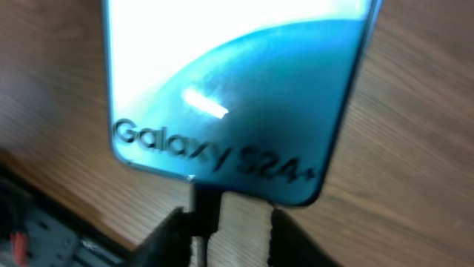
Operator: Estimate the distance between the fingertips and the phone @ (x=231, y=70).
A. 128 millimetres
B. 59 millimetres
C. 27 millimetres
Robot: B
